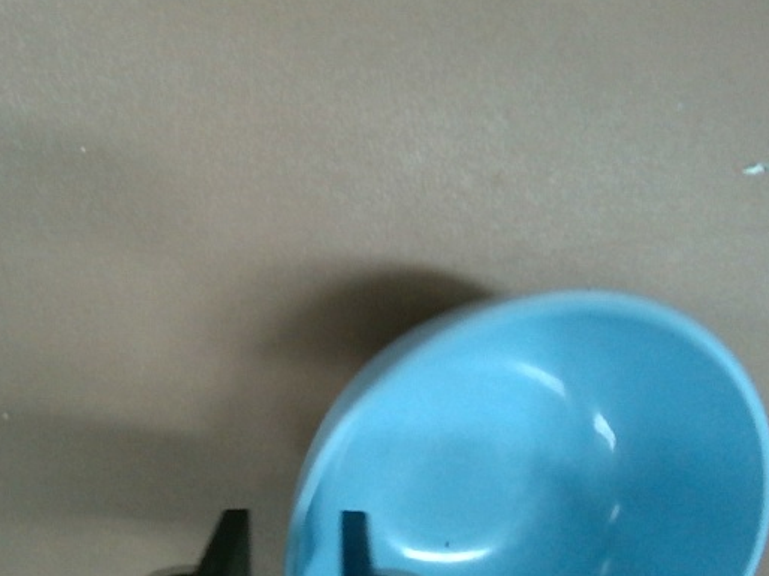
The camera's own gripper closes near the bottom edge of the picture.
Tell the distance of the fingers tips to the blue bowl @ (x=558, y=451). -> 9.2 cm
